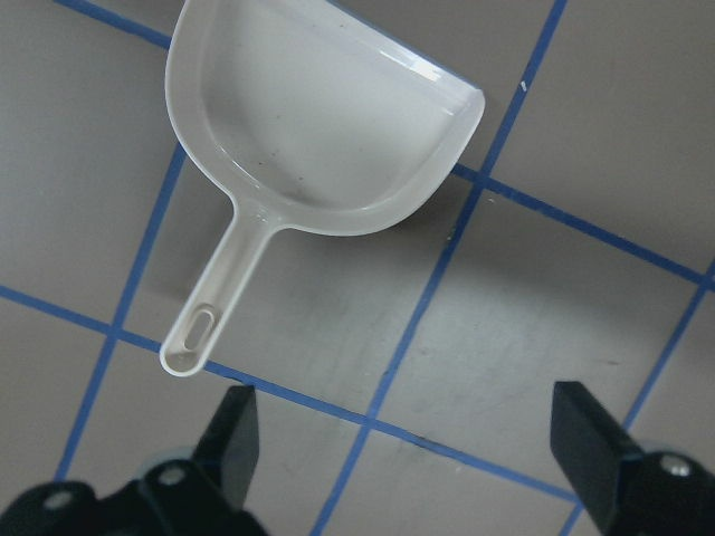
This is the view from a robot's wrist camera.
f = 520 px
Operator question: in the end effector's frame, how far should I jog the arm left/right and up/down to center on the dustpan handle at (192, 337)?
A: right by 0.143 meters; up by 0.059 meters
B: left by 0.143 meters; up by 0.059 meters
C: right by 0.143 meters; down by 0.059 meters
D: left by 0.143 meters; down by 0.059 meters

D: left by 0.143 meters; down by 0.059 meters

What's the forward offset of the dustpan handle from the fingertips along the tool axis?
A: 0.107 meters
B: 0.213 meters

B: 0.213 meters

